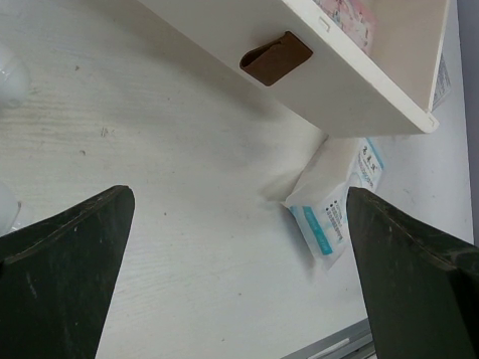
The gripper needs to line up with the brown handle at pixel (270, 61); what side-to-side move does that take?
14 mm to the right
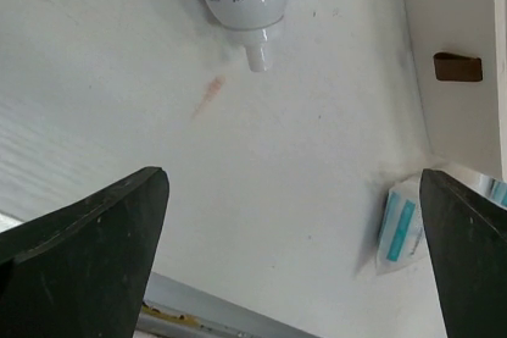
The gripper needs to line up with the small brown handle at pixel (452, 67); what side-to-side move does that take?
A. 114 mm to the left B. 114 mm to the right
B. 114 mm to the right
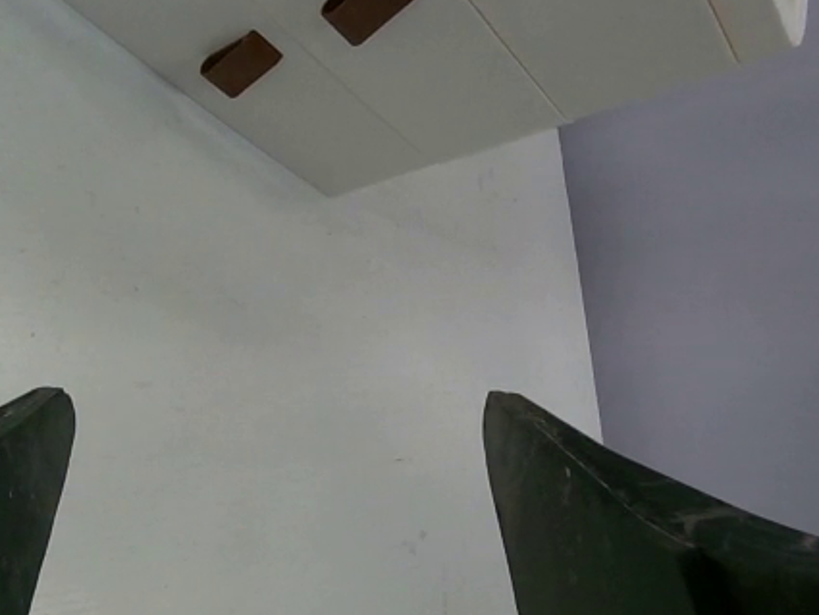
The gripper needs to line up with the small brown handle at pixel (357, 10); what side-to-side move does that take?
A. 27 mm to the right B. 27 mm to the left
A. 27 mm to the right
